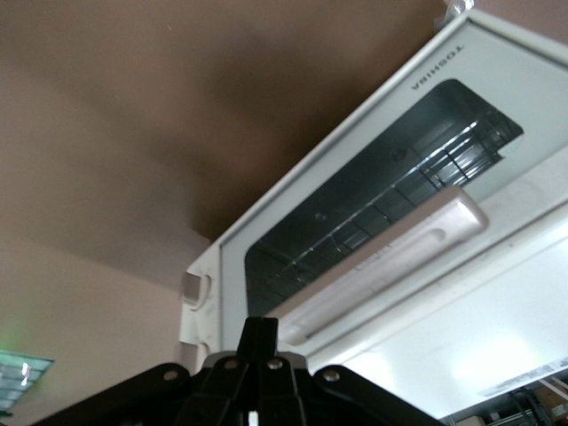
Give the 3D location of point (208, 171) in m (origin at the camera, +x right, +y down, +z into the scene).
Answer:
(-0.080, -0.042, 0.343)

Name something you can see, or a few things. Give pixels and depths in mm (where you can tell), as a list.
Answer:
- dark glass window (382,200)
- knob panel (195,287): 337 mm
- silver bar handle (390,252): 166 mm

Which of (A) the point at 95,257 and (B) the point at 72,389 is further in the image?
(B) the point at 72,389

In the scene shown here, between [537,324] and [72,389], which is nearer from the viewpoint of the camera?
[537,324]

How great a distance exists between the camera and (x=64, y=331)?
19.10 inches

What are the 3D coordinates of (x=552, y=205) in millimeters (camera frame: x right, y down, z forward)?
(115, -3, 147)

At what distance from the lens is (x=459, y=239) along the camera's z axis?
0.164m

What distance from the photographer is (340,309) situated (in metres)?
0.191

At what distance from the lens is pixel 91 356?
21.35 inches

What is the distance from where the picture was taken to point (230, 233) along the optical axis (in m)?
0.353

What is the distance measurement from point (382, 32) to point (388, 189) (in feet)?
0.427

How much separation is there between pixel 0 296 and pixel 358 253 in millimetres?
462

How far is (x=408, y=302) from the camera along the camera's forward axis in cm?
17.5

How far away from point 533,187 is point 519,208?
0.038ft

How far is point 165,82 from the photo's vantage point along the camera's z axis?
278 millimetres

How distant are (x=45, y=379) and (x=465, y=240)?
684 mm

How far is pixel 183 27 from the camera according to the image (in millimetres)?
253

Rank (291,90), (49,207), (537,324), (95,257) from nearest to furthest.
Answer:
1. (537,324)
2. (291,90)
3. (49,207)
4. (95,257)
